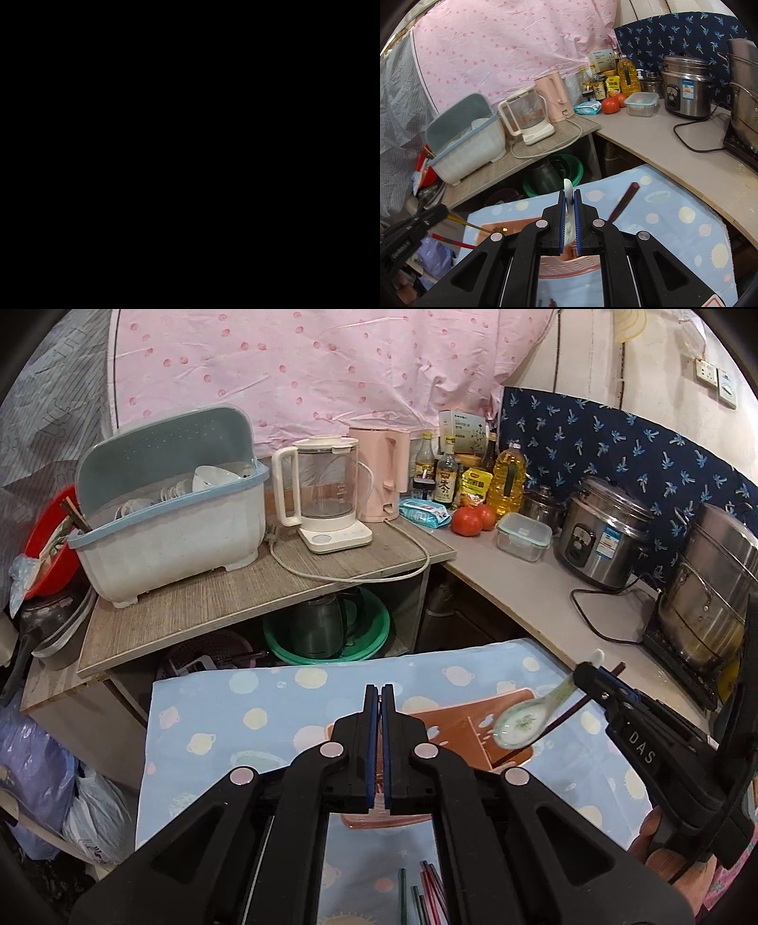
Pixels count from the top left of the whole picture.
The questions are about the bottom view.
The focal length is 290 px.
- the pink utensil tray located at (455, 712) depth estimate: 233 mm
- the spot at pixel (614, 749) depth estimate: 317 mm
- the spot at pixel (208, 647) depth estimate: 709 mm
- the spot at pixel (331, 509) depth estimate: 576 mm
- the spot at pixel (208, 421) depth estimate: 409 mm
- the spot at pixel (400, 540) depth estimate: 642 mm
